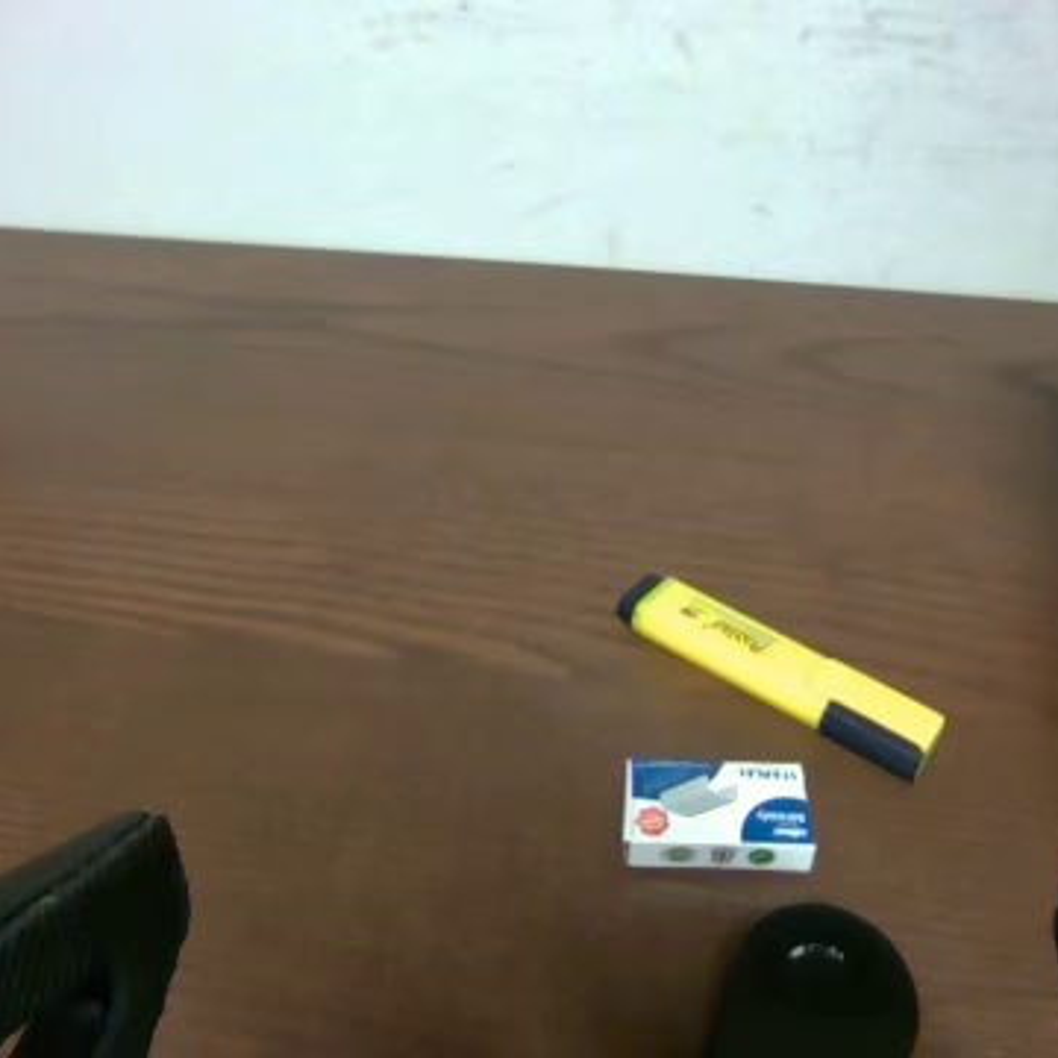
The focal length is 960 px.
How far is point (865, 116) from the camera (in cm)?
54.2
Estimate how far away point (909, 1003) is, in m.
0.225
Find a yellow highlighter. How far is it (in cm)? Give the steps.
Pixel: (833, 700)
Opposite edges: (634, 589), (930, 751)
Size in the image = √((930 - 634)² + (751 - 589)²) = 337 px
Physical size ≈ 11.3 cm
Distance = focal length × physical size / size in the image = 960 × 11.3 / 337 = 32.2 cm
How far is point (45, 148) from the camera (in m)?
0.601
